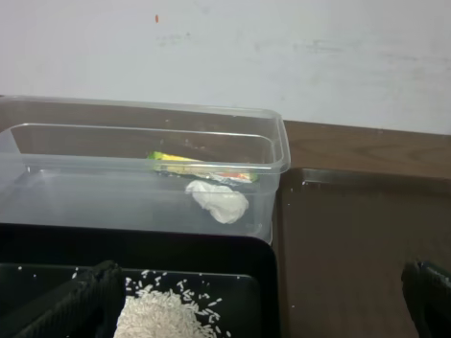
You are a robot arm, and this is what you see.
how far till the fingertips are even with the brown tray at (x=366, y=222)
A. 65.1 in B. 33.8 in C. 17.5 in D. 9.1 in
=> D. 9.1 in
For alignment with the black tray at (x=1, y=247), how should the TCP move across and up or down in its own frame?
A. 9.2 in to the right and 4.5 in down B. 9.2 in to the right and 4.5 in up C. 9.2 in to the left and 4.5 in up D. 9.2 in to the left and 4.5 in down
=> D. 9.2 in to the left and 4.5 in down
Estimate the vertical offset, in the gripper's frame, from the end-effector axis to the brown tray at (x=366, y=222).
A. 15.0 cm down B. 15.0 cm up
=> A. 15.0 cm down
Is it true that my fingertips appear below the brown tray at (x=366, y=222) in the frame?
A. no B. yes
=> B. yes
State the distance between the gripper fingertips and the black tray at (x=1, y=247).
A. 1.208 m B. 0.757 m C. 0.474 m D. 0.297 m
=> D. 0.297 m
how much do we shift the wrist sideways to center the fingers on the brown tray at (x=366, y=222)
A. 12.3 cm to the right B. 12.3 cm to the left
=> A. 12.3 cm to the right
